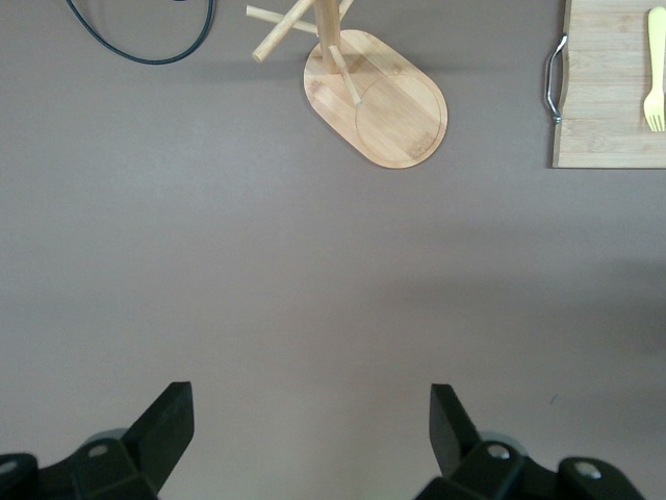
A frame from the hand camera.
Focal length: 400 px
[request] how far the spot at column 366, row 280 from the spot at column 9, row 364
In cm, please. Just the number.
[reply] 58.5
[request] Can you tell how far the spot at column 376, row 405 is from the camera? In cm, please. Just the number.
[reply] 64.0
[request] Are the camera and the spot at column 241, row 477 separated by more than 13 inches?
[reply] Yes.
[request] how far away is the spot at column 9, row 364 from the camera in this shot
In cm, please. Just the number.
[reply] 64.1
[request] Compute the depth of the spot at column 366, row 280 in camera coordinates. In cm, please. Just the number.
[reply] 61.1
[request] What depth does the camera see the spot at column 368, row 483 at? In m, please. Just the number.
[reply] 0.661
